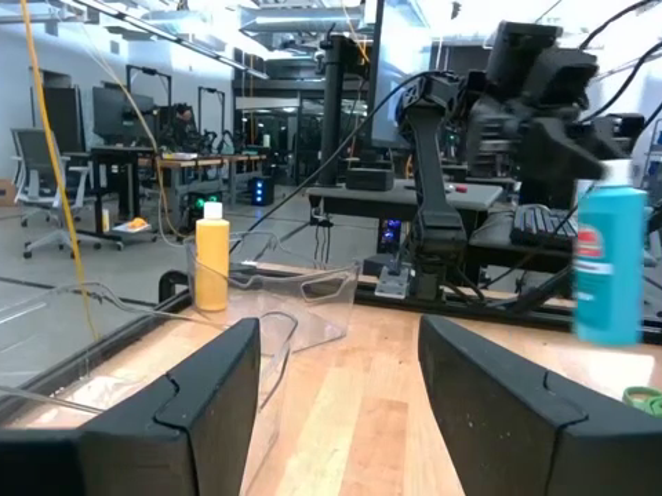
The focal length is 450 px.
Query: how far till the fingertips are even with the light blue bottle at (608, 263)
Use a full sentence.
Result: Counting only the direction the gripper points, the light blue bottle at (608, 263) is ahead of the jaw tips by 10.2 inches.
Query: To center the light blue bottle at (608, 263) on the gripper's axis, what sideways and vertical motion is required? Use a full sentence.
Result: To center the light blue bottle at (608, 263) on the tool axis, the gripper moves 10.1 inches to the right and 3.3 inches down.
